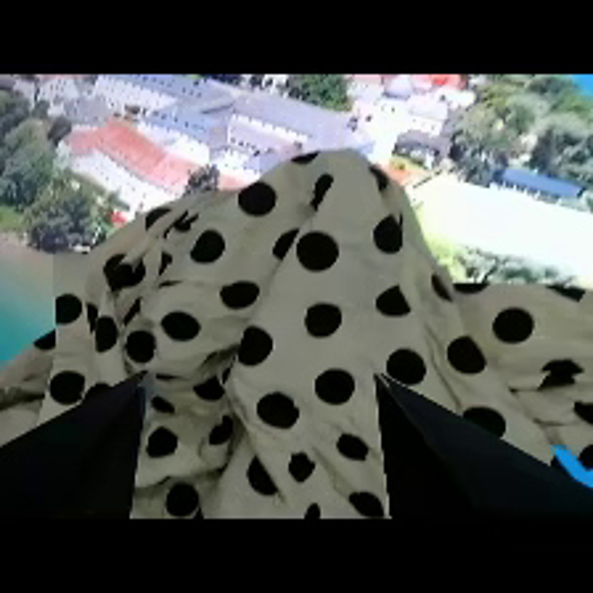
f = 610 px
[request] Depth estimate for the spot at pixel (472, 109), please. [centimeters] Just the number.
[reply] 37.7
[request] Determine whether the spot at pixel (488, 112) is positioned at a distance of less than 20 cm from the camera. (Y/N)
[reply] N.
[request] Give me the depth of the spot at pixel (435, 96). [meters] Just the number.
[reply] 0.384
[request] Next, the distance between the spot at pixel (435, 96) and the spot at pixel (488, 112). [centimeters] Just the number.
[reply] 3.4
